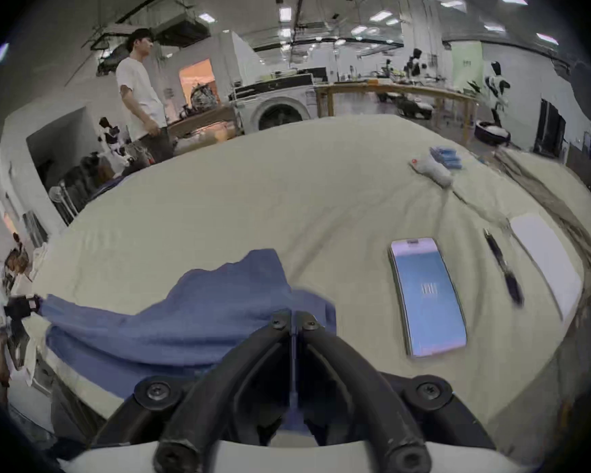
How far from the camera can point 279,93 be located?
1.16 m

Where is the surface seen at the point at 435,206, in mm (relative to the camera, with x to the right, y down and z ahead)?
(258, -52, 291)

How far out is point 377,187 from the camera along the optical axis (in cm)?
36.4

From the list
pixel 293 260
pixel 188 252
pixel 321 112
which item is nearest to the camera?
pixel 293 260

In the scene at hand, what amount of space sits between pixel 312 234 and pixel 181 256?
23.9 centimetres

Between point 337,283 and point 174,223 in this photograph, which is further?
point 174,223

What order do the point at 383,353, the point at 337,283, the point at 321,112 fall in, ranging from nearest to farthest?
the point at 383,353 → the point at 337,283 → the point at 321,112

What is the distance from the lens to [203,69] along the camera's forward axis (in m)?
4.07

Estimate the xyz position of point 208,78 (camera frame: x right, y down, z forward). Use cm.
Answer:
(-275.9, -498.9, 432.7)

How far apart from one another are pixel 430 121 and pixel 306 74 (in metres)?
3.58

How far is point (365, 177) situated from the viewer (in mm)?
397

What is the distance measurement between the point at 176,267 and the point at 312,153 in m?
0.47

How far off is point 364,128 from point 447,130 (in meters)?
3.38

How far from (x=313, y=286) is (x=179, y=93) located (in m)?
7.29

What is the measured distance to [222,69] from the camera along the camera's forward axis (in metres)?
4.14

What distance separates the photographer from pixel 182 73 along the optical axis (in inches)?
158.54

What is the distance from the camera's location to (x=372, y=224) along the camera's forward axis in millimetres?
292

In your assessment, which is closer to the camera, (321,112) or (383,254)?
(383,254)

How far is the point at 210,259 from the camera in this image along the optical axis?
29.8 centimetres

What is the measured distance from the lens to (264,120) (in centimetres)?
132.8

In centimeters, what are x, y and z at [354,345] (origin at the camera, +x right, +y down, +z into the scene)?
(6.1, 11.3, 17.5)

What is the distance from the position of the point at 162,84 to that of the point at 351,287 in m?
7.22

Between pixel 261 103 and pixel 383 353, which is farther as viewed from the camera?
pixel 261 103
